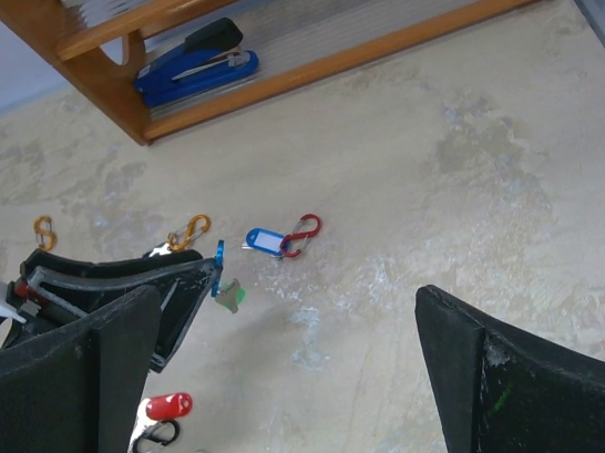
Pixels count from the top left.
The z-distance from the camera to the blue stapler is 51.6 cm.
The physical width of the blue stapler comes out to 5.7 cm.
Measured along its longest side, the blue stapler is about 13.0 cm.
